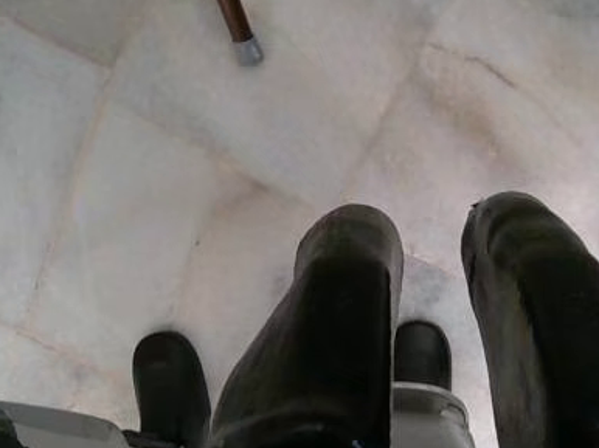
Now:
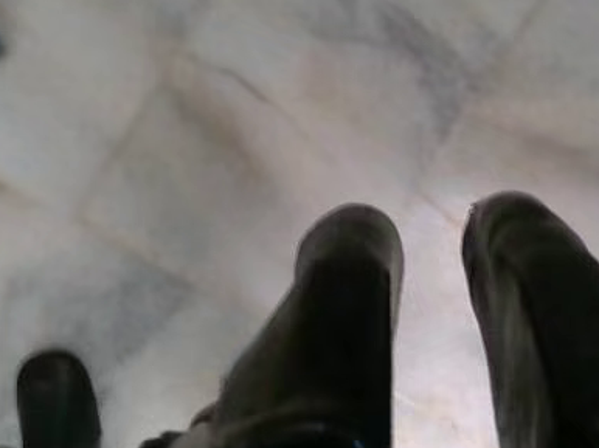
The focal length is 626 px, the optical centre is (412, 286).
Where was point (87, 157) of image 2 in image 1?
[343, 154]
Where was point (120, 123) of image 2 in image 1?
[372, 118]
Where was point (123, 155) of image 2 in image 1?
[377, 150]
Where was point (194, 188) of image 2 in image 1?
[447, 179]
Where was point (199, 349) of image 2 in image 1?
[456, 339]
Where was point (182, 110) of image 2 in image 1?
[431, 101]
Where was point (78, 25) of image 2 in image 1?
[329, 24]
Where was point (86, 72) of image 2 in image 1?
[338, 70]
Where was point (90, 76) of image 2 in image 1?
[343, 74]
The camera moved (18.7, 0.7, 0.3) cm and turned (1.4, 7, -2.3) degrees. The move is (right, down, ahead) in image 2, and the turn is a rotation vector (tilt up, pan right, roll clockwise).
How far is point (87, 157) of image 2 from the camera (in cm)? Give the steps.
Same point in image 1: (343, 154)
Lens distortion: small
With the camera's turn undone = (343, 154) rotated by (-1.4, -7, 2.3) degrees = (270, 163)
Disparity in x = 270 − 87 = 183 px
Pixels from centre = 270 − 412 = -142 px
Depth = (focal length × move right − pixels from centre × move ahead) / disparity = (626 × 18.7 − (-142) × 0.3) / 183 = (11706.2 − (-42.6)) / 183 = 11748.8 / 183 = 64.2 cm
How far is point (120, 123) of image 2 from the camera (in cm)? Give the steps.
Same point in image 1: (372, 118)
Lens distortion: small
With the camera's turn undone = (372, 118) rotated by (-1.4, -7, 2.3) degrees = (301, 129)
Disparity in x = 301 − 120 = 181 px
Pixels from centre = 301 − 412 = -111 px
Depth = (focal length × move right − pixels from centre × move ahead) / disparity = (626 × 18.7 − (-111) × 0.3) / 181 = (11706.2 − (-33.3)) / 181 = 11739.5 / 181 = 64.9 cm
